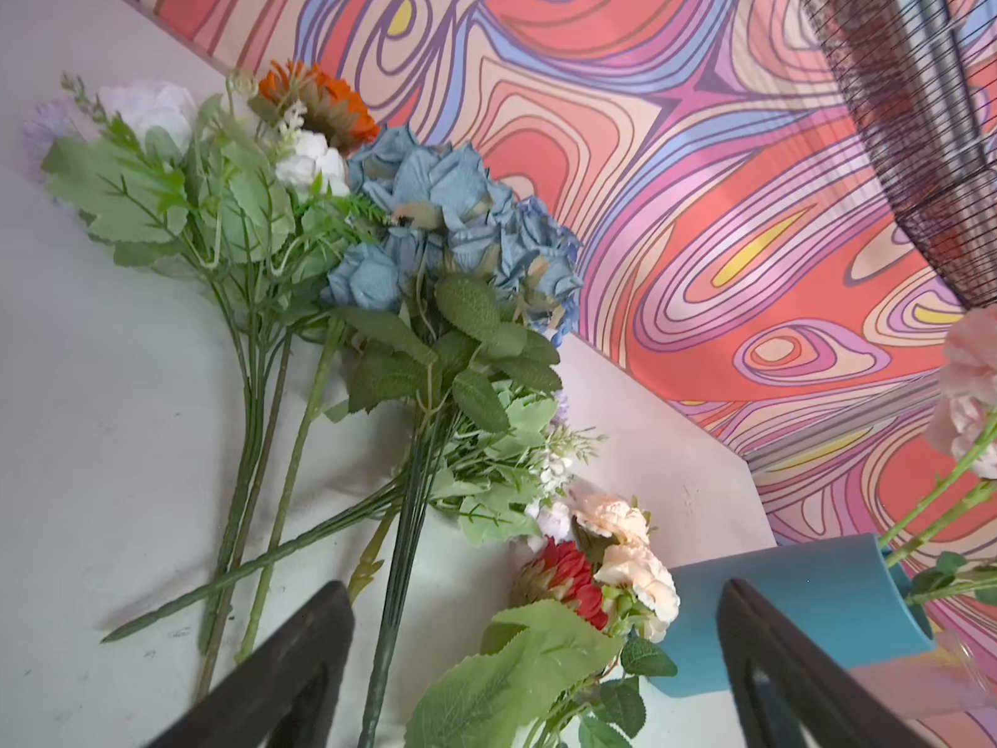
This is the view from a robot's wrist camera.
(1) In the picture, if the blue vase located at 828,583 slid a little to the left, would the sideways gap between the blue vase located at 828,583 and the green stem located at 994,427 widen? Return JSON.
Solution: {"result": "yes"}
(2) If a card slides sideways across the lens and the green stem located at 994,427 is still visible after the blue vase located at 828,583 is hidden, which side did the card come from, left or right? Return JSON.
Solution: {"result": "left"}
